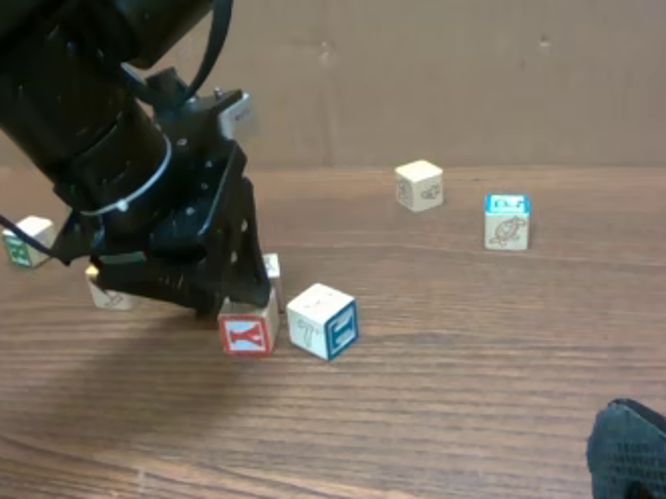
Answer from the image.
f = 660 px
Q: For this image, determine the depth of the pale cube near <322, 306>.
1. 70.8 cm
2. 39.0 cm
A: 2.
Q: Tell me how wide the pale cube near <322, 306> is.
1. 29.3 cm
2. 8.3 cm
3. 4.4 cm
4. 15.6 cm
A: 3.
